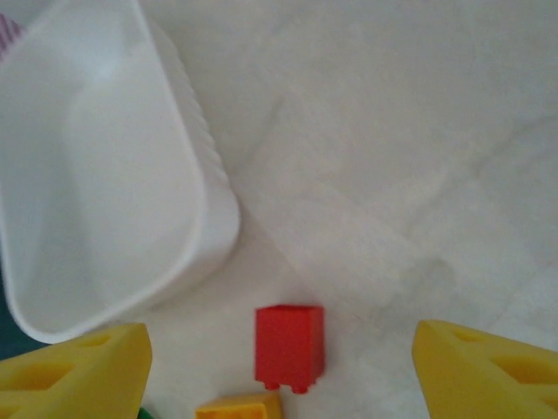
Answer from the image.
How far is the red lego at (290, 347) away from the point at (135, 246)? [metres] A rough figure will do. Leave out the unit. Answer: 0.16
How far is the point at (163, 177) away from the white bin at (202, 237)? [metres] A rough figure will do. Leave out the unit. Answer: 0.11
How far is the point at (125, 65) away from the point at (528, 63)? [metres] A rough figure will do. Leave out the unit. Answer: 0.31
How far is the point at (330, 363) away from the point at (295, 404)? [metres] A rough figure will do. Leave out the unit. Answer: 0.03
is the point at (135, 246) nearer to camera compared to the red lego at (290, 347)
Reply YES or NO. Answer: NO.
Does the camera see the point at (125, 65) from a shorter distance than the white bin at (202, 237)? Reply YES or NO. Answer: NO.
